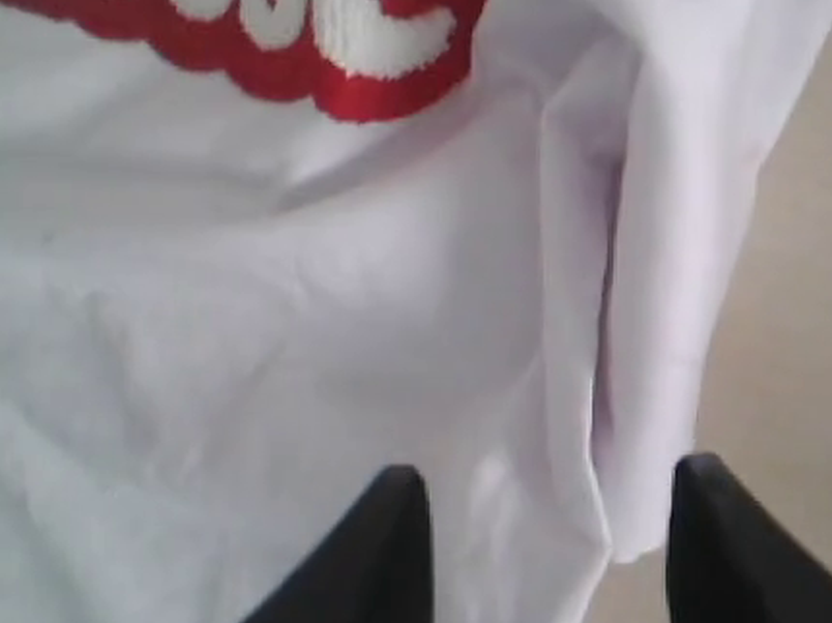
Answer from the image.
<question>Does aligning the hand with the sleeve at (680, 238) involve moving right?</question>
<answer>yes</answer>
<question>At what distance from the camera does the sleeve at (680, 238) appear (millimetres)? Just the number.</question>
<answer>212</answer>
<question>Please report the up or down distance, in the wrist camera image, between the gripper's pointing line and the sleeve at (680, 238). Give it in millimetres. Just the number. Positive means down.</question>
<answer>-8</answer>
